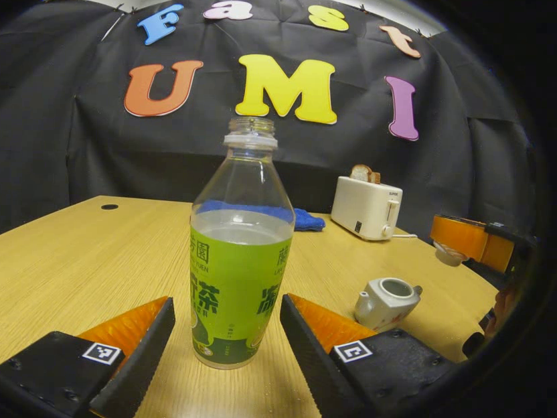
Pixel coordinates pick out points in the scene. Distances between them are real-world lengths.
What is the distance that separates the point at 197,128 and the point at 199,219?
0.582 meters

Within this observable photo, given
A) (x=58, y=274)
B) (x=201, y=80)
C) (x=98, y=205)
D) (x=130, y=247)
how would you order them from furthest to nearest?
(x=201, y=80) → (x=98, y=205) → (x=130, y=247) → (x=58, y=274)

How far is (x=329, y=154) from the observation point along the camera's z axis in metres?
0.653

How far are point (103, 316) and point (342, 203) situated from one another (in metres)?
0.579

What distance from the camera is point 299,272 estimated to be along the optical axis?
11.54 inches

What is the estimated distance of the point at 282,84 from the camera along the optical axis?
57.5 cm

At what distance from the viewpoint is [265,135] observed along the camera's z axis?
0.108m

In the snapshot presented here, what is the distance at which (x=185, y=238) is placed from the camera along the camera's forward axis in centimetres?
35.4

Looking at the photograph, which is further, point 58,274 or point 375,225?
point 375,225

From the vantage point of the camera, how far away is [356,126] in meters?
0.651

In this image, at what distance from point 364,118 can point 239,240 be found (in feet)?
2.436

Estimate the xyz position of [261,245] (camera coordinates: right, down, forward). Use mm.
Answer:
(-8, 20, 102)

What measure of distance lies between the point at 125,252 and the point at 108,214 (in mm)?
230

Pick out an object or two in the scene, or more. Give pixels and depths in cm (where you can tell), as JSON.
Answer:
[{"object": "water bottle", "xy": [239, 264]}, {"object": "table", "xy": [65, 270], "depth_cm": 16.2}, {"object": "teapot", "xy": [386, 301], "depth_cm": 16.7}]

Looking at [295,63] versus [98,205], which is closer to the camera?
[98,205]

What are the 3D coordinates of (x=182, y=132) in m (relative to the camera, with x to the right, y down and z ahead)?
(-0.279, -0.271, 0.566)

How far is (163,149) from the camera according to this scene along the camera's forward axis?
22.22 inches

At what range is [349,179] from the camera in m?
0.559
